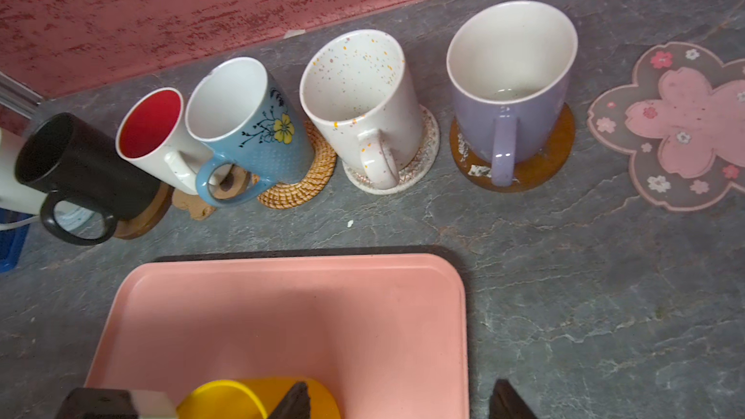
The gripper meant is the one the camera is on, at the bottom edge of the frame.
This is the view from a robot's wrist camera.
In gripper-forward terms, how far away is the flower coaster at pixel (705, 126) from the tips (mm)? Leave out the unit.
202

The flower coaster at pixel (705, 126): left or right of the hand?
right

